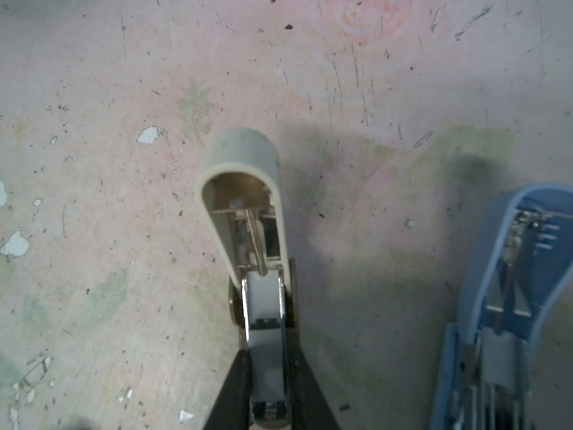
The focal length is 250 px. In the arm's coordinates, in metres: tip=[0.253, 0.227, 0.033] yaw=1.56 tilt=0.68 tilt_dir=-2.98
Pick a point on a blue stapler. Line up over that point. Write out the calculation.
Blue stapler: pixel (534, 258)
Spot straight below the gripper: (263, 362)
Gap right in the picture ≈ 0.103 m
Gap up in the picture ≈ 0.036 m
Picture right, in the arm's axes = (cos(yaw), sin(yaw)) = (cos(1.56), sin(1.56)) = (0.011, 1.000)
Picture up, in the arm's axes = (-sin(yaw), cos(yaw)) = (-1.000, 0.011)
Move = gap right × picture right + gap up × picture up = 0.103 × (0.011, 1.000) + 0.036 × (-1.000, 0.011) = (-0.035, 0.103) m
New position = tip + move = (0.253, 0.227) + (-0.035, 0.103) = (0.218, 0.330) m
Length of the move = √((-0.035)² + 0.103²) = 0.109 m
Lined up already (within 0.02 m)? 0.109 ≥ 0.02, so no
